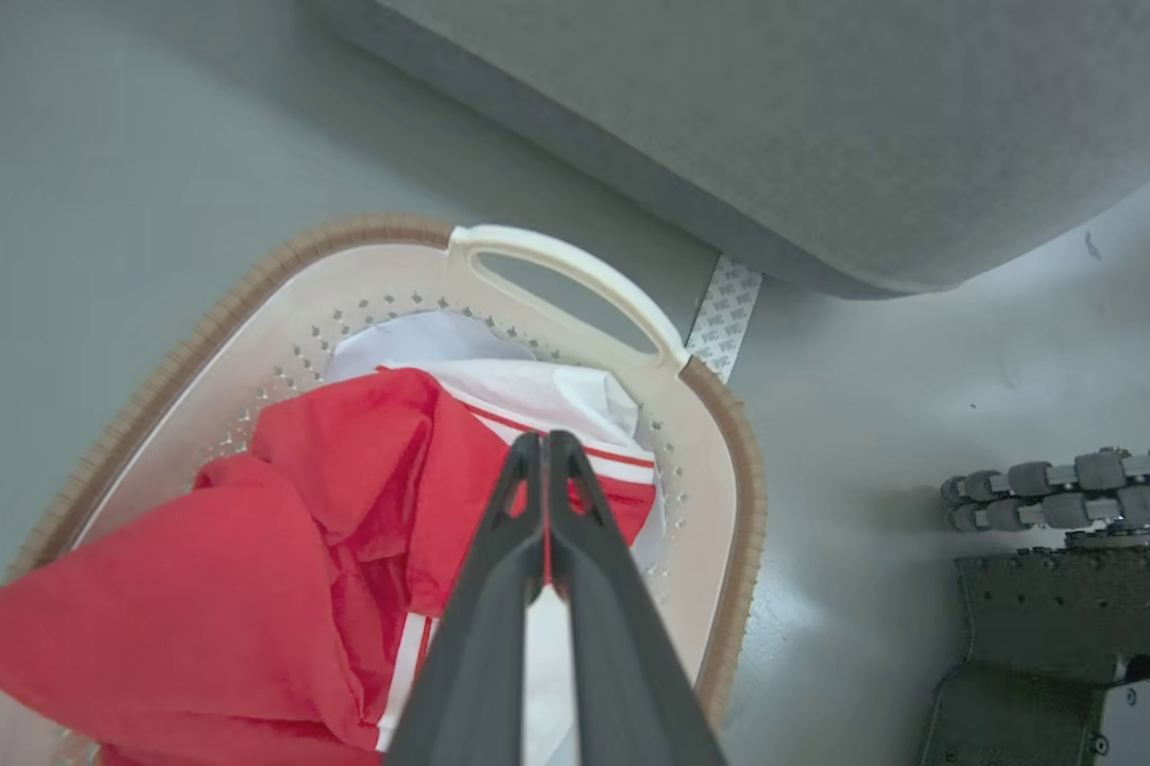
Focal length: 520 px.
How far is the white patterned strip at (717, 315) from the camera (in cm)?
42.8
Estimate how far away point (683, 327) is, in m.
0.404
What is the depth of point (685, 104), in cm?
25.9
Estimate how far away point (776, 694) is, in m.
0.356
